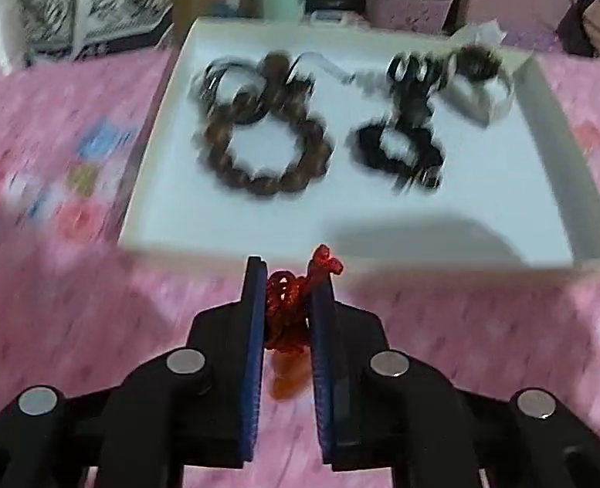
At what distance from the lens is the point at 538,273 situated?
276mm

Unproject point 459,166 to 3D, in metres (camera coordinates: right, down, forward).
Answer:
(0.125, -0.057, 0.354)

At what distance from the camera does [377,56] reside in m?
0.410

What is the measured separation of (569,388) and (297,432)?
16.9 centimetres

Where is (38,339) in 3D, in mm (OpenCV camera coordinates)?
(-152, 62, 250)

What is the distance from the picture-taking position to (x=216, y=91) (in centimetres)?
35.9

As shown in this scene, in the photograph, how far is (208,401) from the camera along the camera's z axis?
0.243ft

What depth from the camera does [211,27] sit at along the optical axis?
389mm

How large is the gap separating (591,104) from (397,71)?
219mm

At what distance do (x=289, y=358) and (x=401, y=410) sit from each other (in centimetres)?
5.3

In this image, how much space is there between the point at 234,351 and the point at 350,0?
107.2cm

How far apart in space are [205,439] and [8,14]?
531 millimetres

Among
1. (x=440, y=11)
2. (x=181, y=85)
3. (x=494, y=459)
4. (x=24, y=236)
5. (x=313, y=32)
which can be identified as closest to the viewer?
(x=494, y=459)

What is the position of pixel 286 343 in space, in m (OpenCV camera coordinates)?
(-0.003, 0.025, 0.116)

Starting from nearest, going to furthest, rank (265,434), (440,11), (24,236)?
1. (265,434)
2. (24,236)
3. (440,11)

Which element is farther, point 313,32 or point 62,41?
point 62,41

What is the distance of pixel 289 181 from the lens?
1.050ft

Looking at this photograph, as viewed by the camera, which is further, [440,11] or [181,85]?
[440,11]

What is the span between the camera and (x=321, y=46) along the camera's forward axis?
0.404m

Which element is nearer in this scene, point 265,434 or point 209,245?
point 265,434

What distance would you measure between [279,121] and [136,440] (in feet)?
1.083

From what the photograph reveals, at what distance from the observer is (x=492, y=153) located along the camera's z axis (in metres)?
0.365

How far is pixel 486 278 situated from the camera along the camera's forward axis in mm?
279
